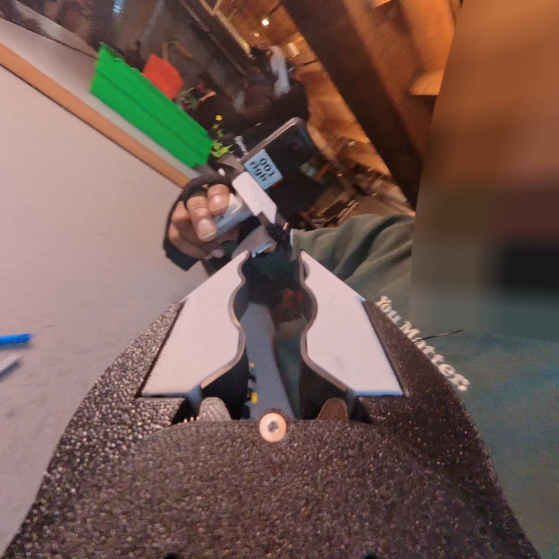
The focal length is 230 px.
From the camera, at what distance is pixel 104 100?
56.0 cm

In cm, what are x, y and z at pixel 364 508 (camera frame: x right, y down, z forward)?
(1.5, 4.0, 4.1)

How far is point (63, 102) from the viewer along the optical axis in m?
0.458

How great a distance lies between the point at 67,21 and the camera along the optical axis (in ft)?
10.034

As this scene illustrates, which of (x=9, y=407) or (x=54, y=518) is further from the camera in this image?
(x=9, y=407)

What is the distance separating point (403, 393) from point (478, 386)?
0.225 m

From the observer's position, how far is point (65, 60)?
0.606 m

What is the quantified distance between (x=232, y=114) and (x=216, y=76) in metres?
4.466

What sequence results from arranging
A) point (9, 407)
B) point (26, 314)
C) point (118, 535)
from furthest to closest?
point (26, 314), point (9, 407), point (118, 535)

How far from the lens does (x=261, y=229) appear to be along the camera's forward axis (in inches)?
8.71

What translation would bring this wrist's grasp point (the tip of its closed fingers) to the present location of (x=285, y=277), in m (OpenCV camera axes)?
(0.012, 0.009, 0.336)

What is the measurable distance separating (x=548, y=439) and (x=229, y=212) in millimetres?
303

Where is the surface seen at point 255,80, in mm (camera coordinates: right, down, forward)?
(-153, -1269, 1494)

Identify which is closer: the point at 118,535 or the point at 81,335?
the point at 118,535

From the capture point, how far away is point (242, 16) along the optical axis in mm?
4892

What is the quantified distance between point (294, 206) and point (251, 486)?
1249 mm

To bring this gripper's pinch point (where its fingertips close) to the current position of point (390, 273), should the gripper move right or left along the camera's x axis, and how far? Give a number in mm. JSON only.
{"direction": "right", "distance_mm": 159}

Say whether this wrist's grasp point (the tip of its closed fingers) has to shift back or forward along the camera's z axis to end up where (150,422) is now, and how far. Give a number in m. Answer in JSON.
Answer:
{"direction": "back", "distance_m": 0.096}

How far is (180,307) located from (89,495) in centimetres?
5.7

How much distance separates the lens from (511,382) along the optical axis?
207mm

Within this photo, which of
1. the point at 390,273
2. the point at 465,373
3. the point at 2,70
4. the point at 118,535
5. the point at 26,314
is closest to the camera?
the point at 118,535

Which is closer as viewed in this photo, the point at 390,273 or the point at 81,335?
the point at 81,335

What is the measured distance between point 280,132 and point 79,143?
382mm

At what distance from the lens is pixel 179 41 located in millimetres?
4316

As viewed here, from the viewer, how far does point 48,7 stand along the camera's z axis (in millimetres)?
2840

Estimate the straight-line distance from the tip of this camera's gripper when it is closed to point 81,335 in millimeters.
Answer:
160

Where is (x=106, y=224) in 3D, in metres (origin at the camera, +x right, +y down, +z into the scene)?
(-0.216, -0.069, 0.292)
